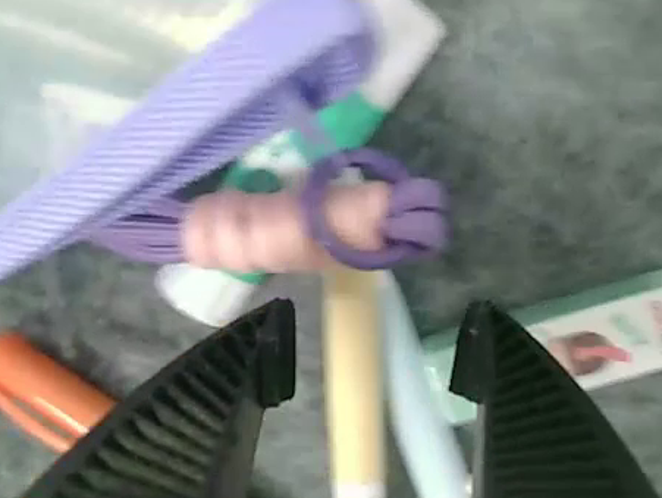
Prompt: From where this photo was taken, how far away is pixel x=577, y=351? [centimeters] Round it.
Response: The camera is 13 centimeters from pixel x=577, y=351.

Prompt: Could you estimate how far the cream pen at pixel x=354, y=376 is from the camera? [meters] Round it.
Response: Approximately 0.14 meters.

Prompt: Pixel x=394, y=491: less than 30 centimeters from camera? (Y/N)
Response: Y

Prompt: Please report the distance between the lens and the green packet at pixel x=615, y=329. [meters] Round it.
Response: That's 0.13 meters.

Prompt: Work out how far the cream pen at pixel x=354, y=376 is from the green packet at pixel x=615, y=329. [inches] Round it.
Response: 2 inches

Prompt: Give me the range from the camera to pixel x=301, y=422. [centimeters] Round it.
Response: It's 16 centimeters away.

